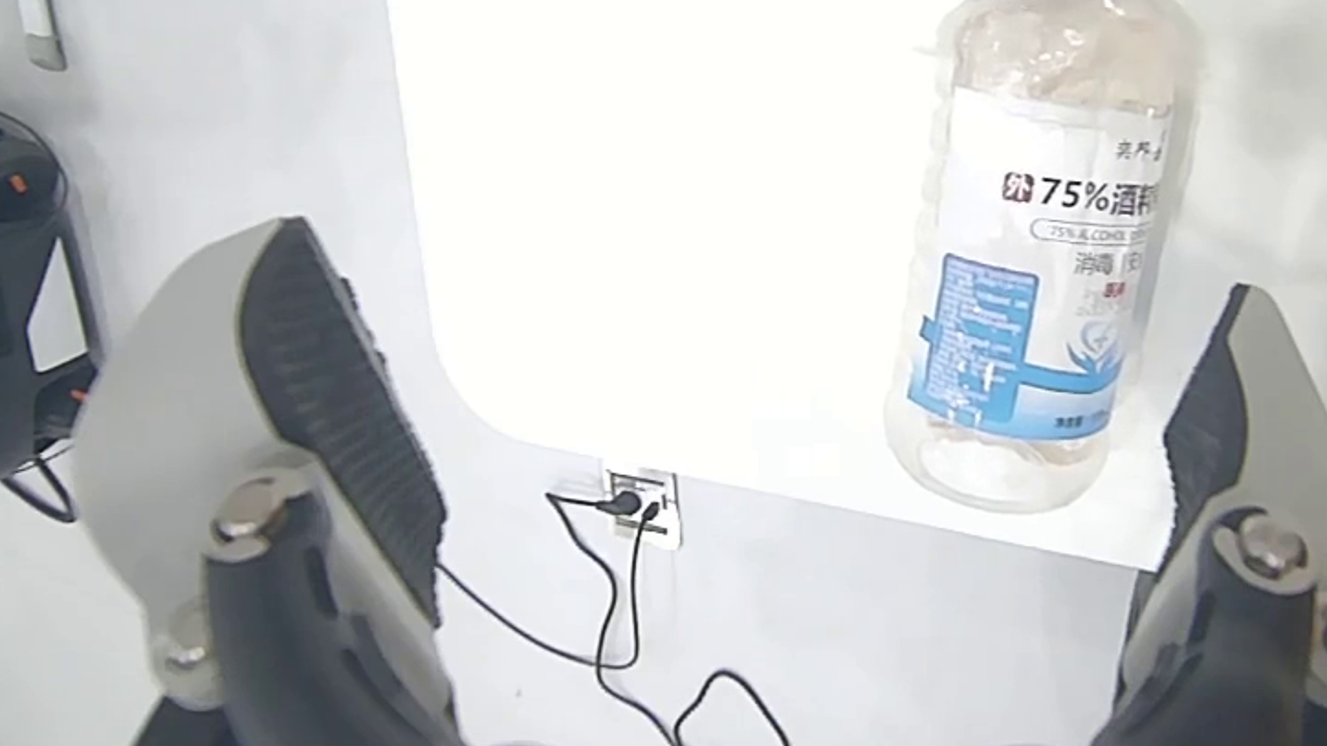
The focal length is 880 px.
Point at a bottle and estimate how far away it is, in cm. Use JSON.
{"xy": [1067, 63], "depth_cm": 21.2}
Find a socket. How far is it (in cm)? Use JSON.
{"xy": [668, 521], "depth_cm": 114.0}
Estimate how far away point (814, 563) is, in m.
1.069
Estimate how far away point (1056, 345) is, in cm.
22.9
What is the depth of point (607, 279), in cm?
35.5
